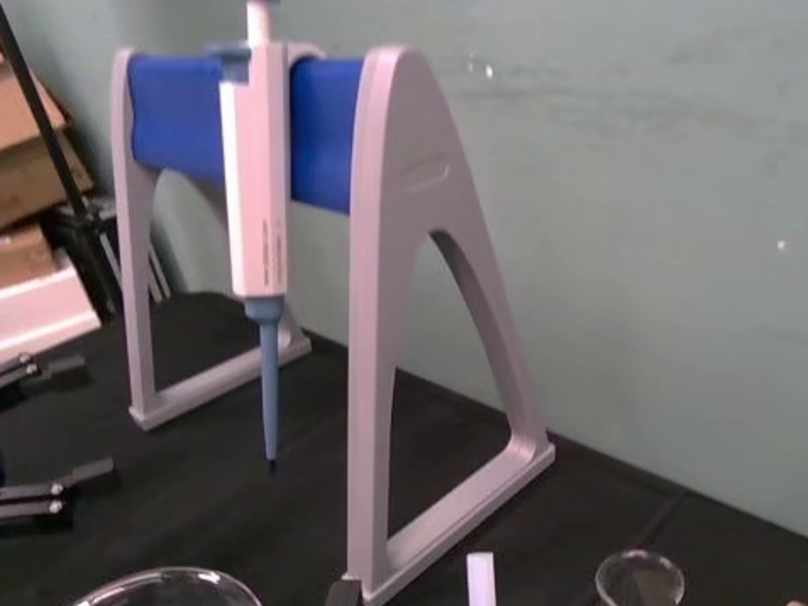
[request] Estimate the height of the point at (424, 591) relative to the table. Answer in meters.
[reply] 0.000
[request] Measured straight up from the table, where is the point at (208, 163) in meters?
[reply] 0.211
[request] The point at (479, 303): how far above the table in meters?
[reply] 0.136
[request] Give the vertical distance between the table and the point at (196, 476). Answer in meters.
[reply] 0.000
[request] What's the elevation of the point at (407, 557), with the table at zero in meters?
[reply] 0.015
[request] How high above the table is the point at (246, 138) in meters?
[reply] 0.239
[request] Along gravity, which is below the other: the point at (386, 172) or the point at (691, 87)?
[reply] point at (691, 87)
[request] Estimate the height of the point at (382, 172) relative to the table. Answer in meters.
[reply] 0.226
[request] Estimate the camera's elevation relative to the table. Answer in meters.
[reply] 0.302
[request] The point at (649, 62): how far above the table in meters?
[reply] 0.203
